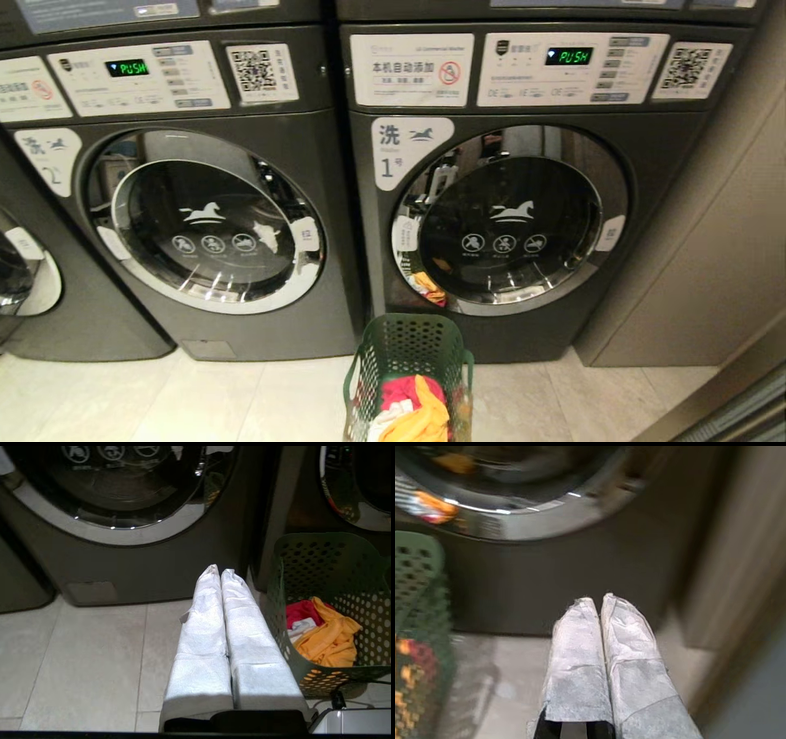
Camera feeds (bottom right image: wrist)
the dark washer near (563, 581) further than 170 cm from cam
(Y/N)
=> N
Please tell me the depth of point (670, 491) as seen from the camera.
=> around 70.0 cm
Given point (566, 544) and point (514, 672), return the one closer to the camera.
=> point (566, 544)
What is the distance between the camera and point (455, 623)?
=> around 92.3 cm
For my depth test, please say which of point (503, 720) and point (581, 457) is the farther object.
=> point (503, 720)
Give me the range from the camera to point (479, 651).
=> around 92.5 cm
